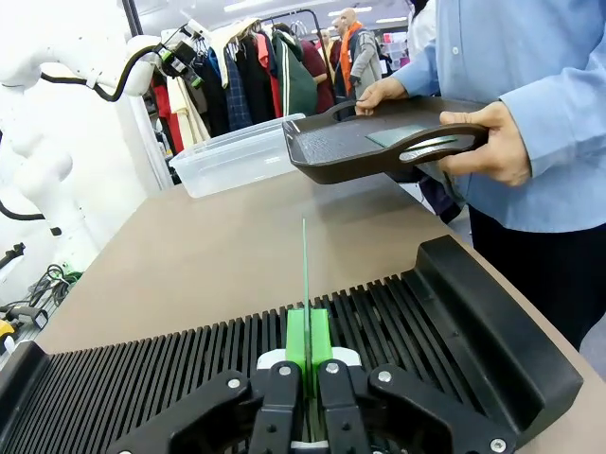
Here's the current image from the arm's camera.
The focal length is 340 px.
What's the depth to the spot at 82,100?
It's roughly 1574 millimeters from the lens.
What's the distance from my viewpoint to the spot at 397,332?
237 millimeters or so.
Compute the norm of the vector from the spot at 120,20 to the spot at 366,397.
Around 2630 millimeters, point to point.
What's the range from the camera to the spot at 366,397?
Around 96 millimeters.
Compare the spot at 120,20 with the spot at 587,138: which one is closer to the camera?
The spot at 587,138, it seems.
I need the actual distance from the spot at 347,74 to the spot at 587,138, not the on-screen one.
Close to 3208 millimeters.
